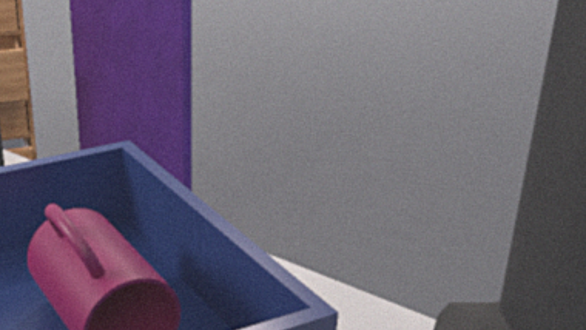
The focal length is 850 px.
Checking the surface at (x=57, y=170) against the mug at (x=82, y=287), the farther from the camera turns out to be the surface at (x=57, y=170).
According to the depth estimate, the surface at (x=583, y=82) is 9 inches from the camera.
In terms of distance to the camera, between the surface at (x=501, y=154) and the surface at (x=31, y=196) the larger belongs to the surface at (x=501, y=154).
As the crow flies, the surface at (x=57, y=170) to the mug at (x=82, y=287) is 7 inches.
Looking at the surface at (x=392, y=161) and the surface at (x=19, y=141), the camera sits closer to the surface at (x=19, y=141).
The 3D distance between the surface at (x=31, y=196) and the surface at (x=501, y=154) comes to 89 inches.
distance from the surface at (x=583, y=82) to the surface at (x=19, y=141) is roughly 84 inches
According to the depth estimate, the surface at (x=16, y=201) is 27 inches from the camera.
